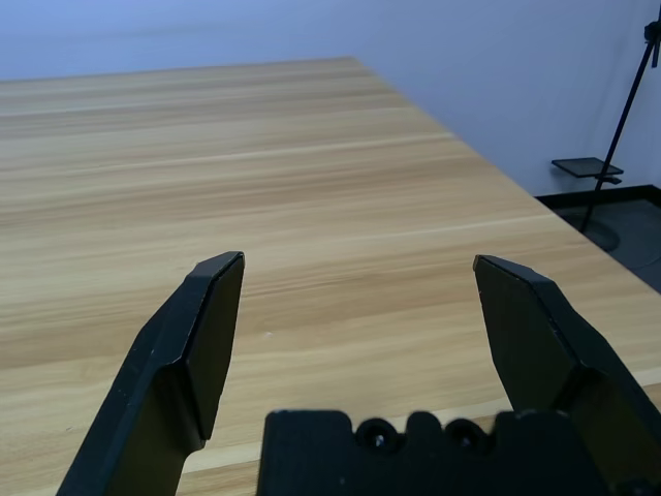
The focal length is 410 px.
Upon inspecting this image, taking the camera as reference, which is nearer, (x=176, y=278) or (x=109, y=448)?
(x=109, y=448)

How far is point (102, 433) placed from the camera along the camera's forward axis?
2.57 inches

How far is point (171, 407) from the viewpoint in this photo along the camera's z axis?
81mm

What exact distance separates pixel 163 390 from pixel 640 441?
0.085 metres

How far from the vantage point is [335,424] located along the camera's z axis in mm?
62

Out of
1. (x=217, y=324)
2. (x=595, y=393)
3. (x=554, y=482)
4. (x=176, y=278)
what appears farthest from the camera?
(x=176, y=278)

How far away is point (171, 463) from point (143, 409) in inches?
0.75

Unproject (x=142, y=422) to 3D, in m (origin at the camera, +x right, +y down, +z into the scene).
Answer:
(-0.031, 0.030, 0.069)

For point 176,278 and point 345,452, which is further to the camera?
point 176,278

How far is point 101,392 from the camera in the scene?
0.219 meters

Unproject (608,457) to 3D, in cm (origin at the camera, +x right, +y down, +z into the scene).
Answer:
(5.2, 3.9, 7.5)

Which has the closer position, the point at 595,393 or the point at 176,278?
the point at 595,393

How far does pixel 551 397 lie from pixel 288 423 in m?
0.060

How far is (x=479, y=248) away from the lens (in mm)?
323

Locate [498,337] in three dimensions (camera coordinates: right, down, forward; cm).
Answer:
(4.8, 2.5, 11.3)

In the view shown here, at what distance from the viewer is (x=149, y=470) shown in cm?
7.1

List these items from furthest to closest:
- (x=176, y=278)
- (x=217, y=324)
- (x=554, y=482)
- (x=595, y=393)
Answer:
(x=176, y=278)
(x=217, y=324)
(x=595, y=393)
(x=554, y=482)

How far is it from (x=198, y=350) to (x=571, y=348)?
77 mm

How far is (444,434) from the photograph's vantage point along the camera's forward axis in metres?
0.061

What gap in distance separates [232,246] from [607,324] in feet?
0.882

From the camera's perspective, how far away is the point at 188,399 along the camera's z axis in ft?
0.277

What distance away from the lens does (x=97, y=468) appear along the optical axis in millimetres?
60

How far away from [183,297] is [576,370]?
3.36 inches
